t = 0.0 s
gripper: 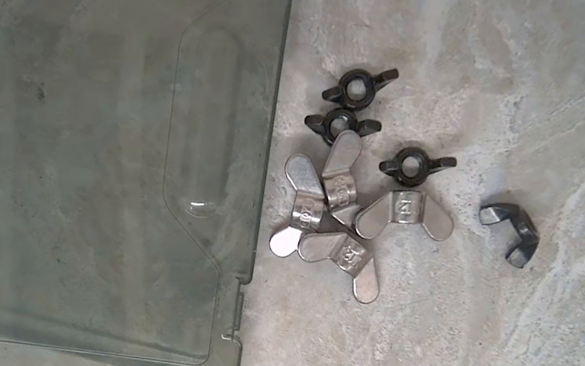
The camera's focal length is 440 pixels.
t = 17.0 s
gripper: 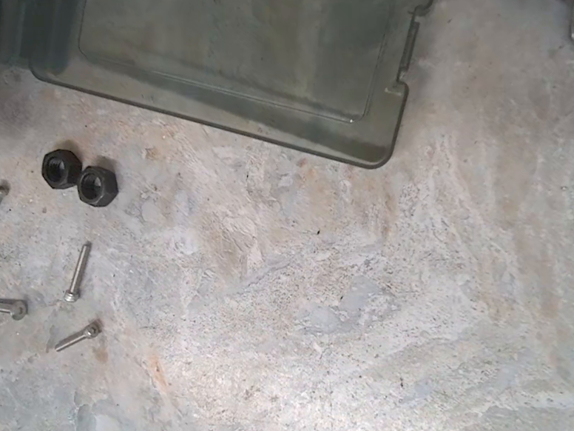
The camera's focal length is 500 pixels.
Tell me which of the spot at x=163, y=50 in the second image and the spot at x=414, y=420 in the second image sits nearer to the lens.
The spot at x=414, y=420 in the second image

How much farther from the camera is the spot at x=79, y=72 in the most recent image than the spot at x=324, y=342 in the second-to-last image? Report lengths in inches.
2.3 in

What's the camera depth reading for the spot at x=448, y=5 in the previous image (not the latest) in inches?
10.3 in

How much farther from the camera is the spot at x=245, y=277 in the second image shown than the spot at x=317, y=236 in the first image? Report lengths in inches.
1.6 in

